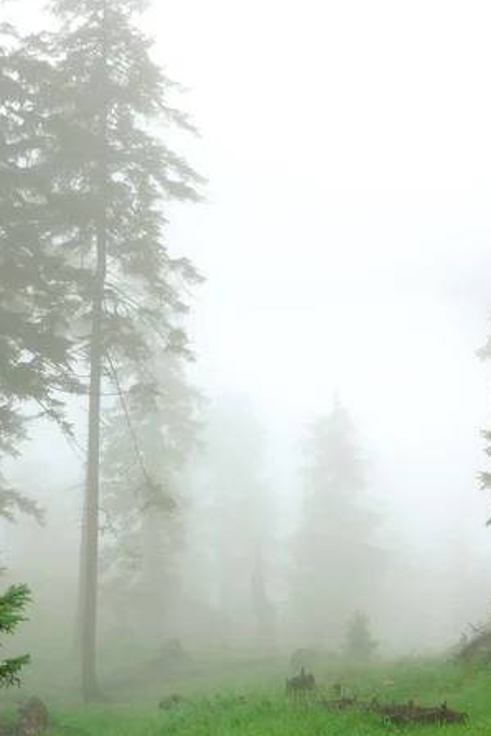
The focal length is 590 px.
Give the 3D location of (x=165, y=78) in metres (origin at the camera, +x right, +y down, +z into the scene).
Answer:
(-2.41, -8.68, 17.64)

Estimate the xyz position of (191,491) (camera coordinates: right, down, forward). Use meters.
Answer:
(-4.03, 9.22, 43.46)

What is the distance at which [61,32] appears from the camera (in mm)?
17838

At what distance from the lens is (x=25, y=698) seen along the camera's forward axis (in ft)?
49.2

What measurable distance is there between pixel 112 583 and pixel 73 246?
17.5m

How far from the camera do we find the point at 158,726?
9430 millimetres

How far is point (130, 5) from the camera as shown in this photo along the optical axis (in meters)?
17.9

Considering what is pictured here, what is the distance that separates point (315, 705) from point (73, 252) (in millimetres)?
16190

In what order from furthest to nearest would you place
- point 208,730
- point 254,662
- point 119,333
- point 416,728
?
point 254,662
point 119,333
point 208,730
point 416,728

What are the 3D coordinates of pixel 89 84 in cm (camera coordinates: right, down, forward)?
(-448, -813, 1681)

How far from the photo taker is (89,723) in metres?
11.4

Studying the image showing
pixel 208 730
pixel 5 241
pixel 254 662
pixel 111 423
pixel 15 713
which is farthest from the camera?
pixel 111 423

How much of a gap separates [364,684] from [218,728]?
12.3 feet

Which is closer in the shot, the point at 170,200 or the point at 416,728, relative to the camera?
the point at 416,728

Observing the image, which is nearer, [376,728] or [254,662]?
[376,728]

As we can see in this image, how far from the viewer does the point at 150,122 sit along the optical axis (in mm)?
19134

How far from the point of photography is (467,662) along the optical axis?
10.7 m

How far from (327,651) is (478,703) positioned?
15755 millimetres

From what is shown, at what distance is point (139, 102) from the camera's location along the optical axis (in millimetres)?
17596

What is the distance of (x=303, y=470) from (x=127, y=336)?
81.8ft

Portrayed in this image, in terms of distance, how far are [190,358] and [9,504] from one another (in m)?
8.36

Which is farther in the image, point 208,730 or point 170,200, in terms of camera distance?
point 170,200

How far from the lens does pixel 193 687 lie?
1750 centimetres
